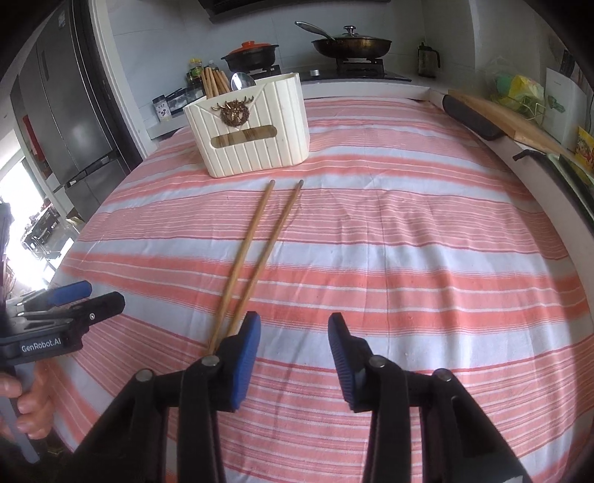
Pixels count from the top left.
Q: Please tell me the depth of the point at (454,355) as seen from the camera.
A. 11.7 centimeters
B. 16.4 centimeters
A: A
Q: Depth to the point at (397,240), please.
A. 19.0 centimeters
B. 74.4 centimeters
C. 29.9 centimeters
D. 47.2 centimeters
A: A
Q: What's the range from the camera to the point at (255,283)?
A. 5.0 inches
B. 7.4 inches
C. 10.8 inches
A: B
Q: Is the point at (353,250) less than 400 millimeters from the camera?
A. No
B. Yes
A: B
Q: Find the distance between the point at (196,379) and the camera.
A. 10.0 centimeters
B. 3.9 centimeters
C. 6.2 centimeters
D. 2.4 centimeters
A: C
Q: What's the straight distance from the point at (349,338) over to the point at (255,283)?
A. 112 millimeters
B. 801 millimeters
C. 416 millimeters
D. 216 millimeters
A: A
